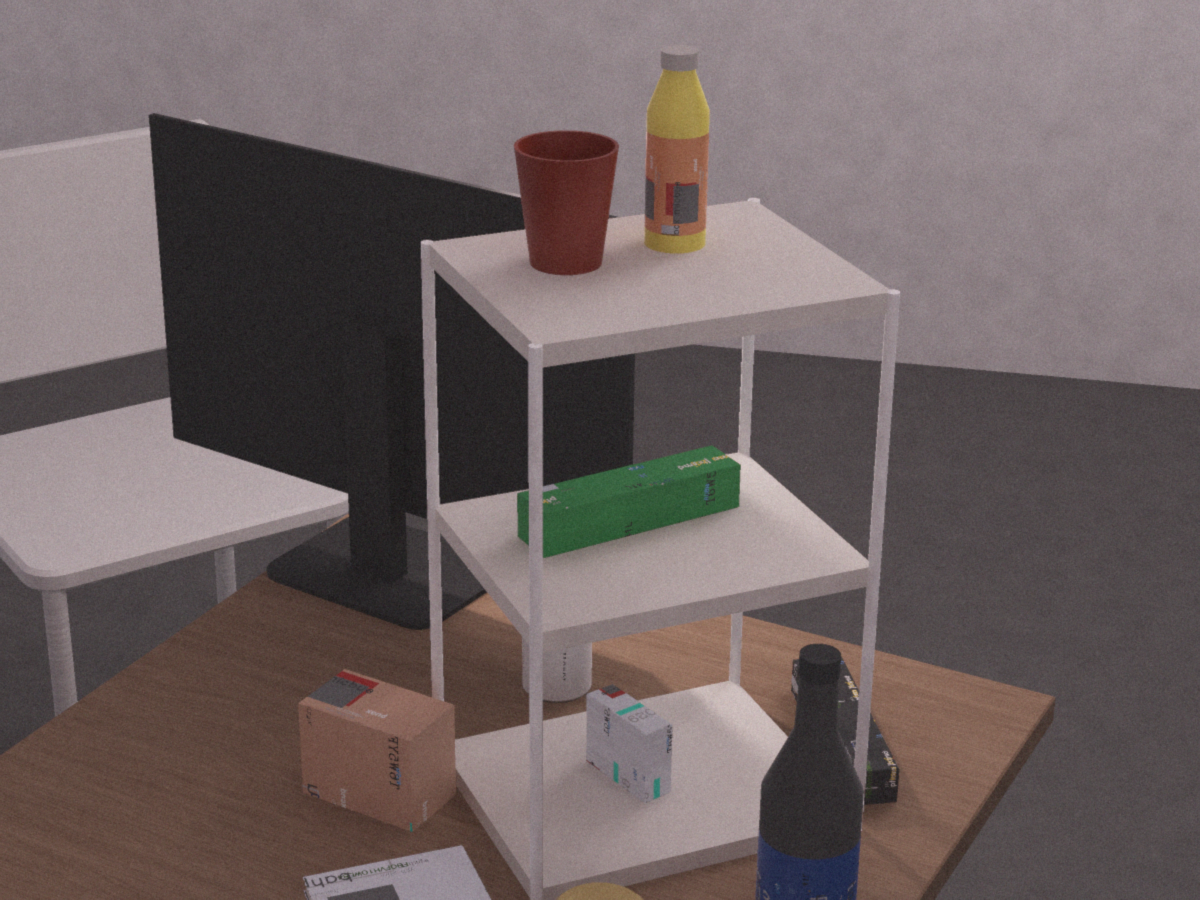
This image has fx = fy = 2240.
How far does the camera sit from the box seen at (629, 743)? Answer: 1.93 meters or so.
What margin of depth does the point at (412, 787) have over the bottle seen at (811, 797)? Answer: My estimate is 0.28 meters.
Is the point at (404, 337) in front of the cup seen at (566, 198), as seen from the camera? Yes or no? Answer: no
Say whether the point at (1098, 194) is located less than 8.8 meters from the camera that shot this. Yes or no? Answer: yes
At what distance from the camera does the point at (340, 513) appear? Answer: 2.85 meters or so.
is the camera less than 1 meter away from the point at (543, 308)
Yes or no? Answer: no
Which is at less depth: the point at (544, 374) or the point at (1161, 293)? Answer: The point at (544, 374).
